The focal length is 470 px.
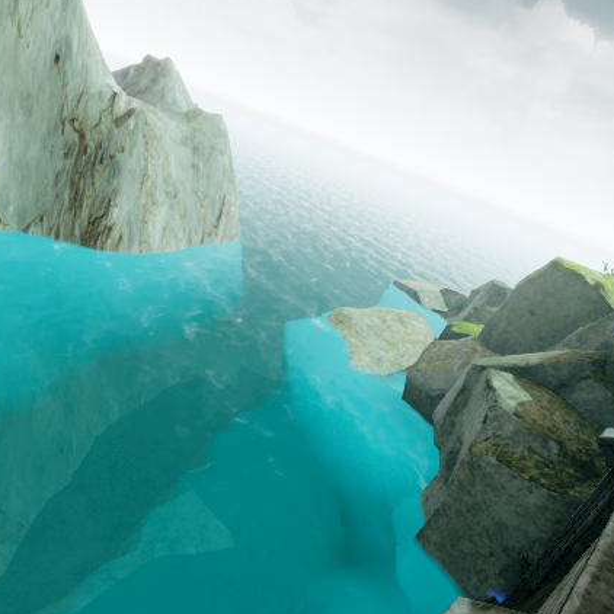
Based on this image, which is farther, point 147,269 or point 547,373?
point 147,269

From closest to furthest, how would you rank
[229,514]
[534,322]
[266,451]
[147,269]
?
[229,514] < [266,451] < [534,322] < [147,269]

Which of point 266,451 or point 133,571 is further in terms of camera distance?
point 266,451

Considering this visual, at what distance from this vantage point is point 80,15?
57.8ft

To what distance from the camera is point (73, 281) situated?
19236mm

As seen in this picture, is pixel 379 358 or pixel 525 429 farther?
pixel 379 358

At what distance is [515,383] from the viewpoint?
12.8 m

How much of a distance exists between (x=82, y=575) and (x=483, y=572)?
13.0 metres

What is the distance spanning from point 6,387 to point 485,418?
48.8ft

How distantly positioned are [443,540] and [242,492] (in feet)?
23.5

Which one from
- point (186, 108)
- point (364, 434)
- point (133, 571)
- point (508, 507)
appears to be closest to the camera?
point (508, 507)

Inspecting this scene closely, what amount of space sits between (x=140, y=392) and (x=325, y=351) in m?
9.21

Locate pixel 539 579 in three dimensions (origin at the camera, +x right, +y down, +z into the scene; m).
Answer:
(4.41, 5.24, 9.62)

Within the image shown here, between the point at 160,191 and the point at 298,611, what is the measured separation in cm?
1766

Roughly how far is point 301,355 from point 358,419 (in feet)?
15.4

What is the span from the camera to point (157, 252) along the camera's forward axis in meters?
22.1

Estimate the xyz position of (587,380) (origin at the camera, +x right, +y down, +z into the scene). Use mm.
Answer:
(7143, 1868, 12832)

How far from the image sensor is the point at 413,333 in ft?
77.7

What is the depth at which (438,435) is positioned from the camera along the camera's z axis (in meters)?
13.9

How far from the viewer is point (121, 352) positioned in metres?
21.1

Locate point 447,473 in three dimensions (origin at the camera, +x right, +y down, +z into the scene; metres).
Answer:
(3.66, 4.41, 12.94)

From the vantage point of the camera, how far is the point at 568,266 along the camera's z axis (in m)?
19.6

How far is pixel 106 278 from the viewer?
20064 millimetres
